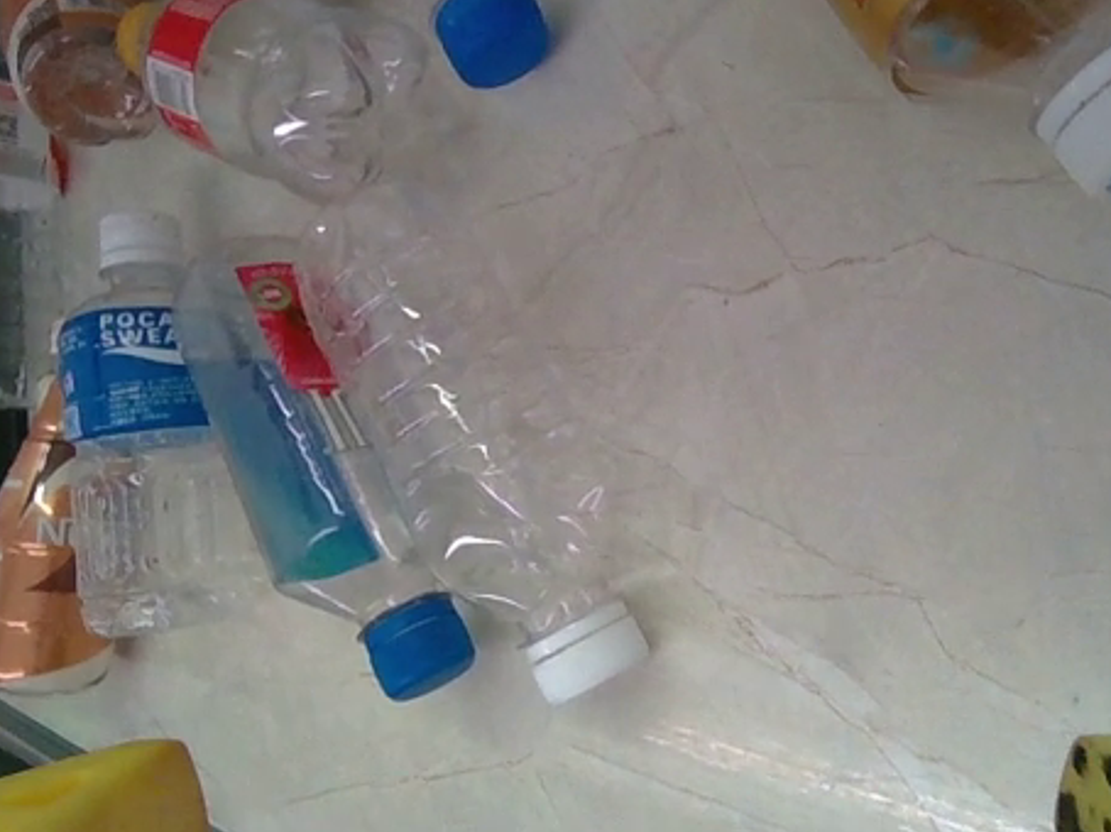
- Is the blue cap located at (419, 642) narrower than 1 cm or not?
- no
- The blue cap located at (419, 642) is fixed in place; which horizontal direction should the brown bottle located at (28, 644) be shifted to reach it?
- right
